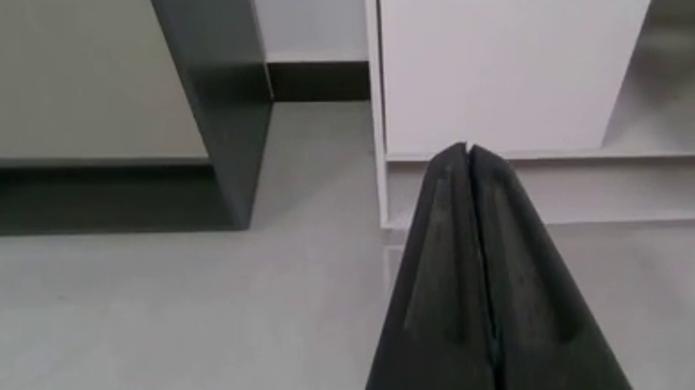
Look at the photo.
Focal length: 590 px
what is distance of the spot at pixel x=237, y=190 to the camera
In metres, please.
0.698 metres.
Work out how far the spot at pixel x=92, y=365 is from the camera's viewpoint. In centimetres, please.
64.3 centimetres.
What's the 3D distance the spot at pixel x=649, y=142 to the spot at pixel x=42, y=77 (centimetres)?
60.5 centimetres.
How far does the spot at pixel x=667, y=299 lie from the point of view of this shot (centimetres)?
63.1 centimetres.
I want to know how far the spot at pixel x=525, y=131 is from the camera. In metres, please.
0.584 metres.
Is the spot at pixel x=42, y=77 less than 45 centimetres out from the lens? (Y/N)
N.
